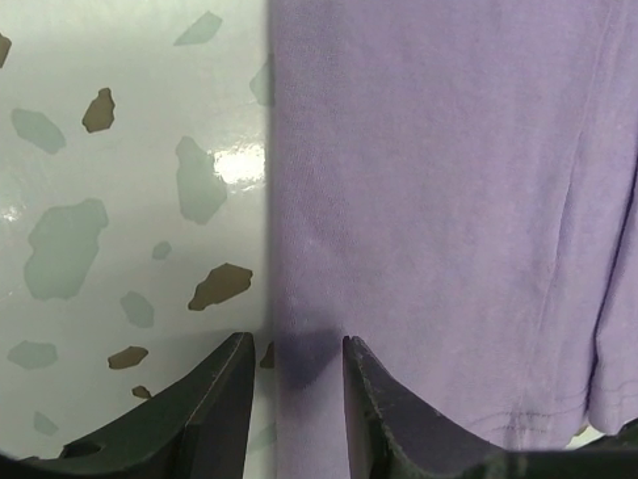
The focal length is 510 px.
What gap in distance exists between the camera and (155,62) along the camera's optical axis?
0.385ft

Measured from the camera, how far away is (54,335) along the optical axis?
0.419 ft

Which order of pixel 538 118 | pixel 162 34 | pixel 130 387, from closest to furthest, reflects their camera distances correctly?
1. pixel 162 34
2. pixel 130 387
3. pixel 538 118

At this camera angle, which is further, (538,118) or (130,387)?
(538,118)

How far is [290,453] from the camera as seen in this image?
0.537 ft

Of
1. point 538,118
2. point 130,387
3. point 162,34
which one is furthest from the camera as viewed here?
point 538,118

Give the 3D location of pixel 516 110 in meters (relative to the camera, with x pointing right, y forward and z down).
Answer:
(0.062, 0.161, -0.040)

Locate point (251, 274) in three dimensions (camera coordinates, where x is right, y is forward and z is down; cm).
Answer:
(-1.9, 14.4, 1.0)

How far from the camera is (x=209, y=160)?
5.09 inches

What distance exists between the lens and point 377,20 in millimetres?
134

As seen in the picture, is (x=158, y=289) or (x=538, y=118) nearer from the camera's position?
(x=158, y=289)

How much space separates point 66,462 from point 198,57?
9.2 centimetres

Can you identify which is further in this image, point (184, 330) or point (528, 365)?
point (528, 365)

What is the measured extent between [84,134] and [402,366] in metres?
0.121

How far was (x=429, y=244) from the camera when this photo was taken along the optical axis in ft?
0.540

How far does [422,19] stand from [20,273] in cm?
12.0

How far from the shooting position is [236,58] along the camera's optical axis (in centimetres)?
12.4

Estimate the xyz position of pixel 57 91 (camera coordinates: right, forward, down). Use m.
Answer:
(-0.057, 0.112, -0.032)

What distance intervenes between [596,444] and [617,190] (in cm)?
13.3

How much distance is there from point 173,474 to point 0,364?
85 mm

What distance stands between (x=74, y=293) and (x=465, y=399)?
0.474ft

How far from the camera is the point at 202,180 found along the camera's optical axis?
0.428 feet

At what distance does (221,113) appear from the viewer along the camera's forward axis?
127mm
